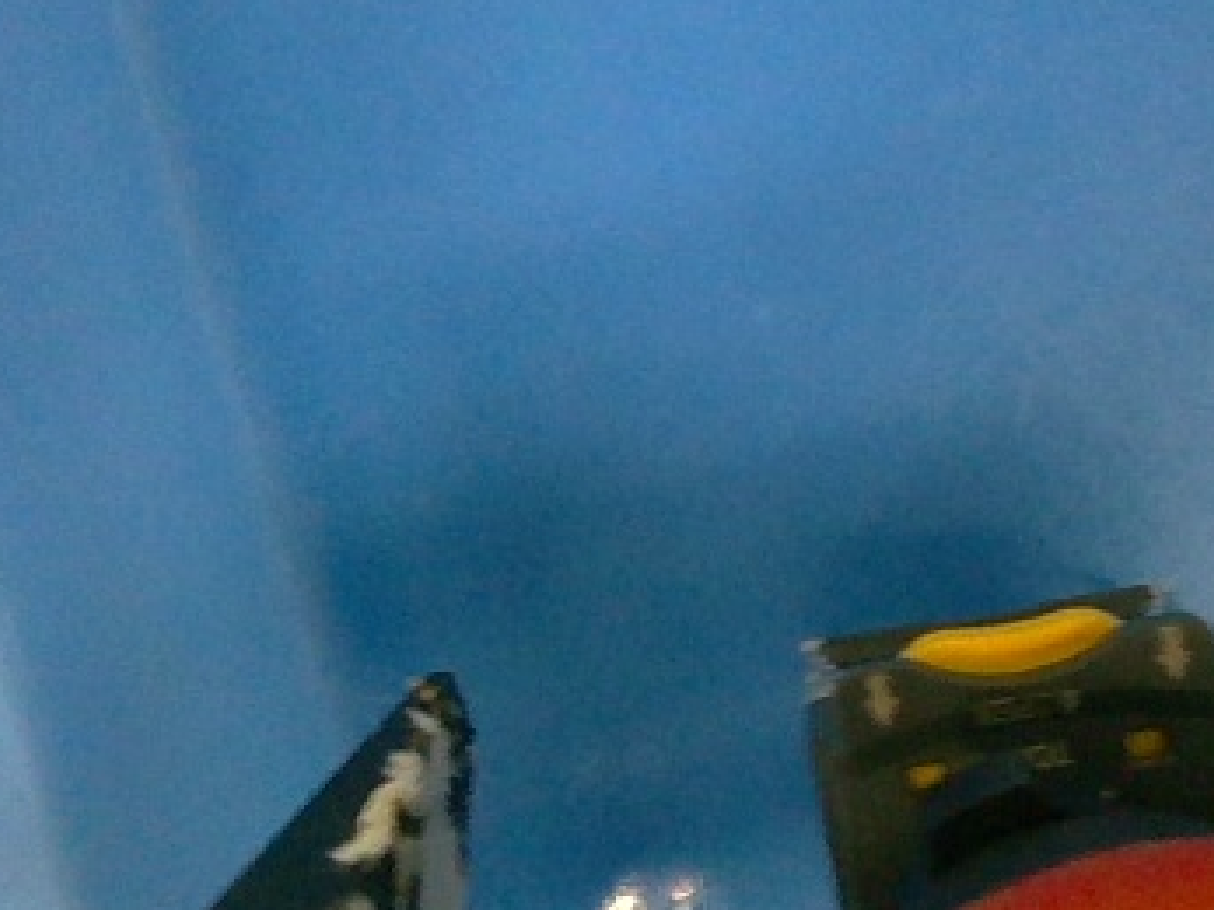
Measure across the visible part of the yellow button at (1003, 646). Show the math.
Real size ≈ 1.3 cm
Opposite edges: (919, 661), (1116, 628)
Size in the image = sqrt((1116 - 919)^2 + (661 - 628)^2) = 200 px
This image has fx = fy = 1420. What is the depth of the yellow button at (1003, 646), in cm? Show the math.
Depth = focal length * real size / size in the image = 1420 * 1.3 / 200 = 9.2 cm
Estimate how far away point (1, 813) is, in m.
0.10
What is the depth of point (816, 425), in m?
0.13
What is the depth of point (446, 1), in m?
0.13
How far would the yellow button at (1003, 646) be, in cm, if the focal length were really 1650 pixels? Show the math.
Depth = focal length * real size / size in the image = 1650 * 1.3 / 200 = 10.7 cm
